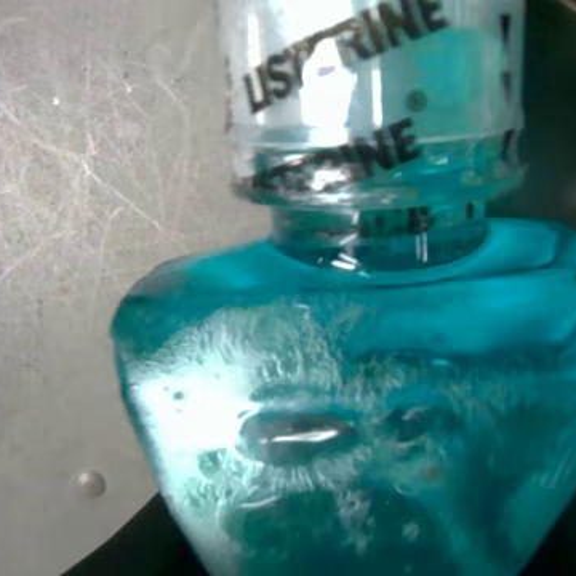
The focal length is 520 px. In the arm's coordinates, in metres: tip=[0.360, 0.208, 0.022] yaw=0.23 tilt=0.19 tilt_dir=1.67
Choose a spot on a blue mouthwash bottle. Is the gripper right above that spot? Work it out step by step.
Blue mouthwash bottle: at (380, 362)
Spot straight below the gripper: (348, 449)
Gap right in the image ≈ 0.003 m
Gap up in the image ≈ 0.033 m
Image right, in the arm's axes = (cos(yaw), sin(yaw)) = (cos(0.23), sin(0.23)) = (0.974, 0.228)
Image up, in the arm's axes = (-sin(yaw), cos(yaw)) = (-0.228, 0.974)
Move = gap right × image right + gap up × image up = 0.003 × (0.974, 0.228) + 0.033 × (-0.228, 0.974) = (-0.005, 0.033) m
New position = tip + move = (0.360, 0.208) + (-0.005, 0.033) = (0.355, 0.241) m
Length of the move = √((-0.005)² + 0.033²) = 0.033 m
Lined up (within 0.02 m)? 0.033 ≥ 0.02, so no
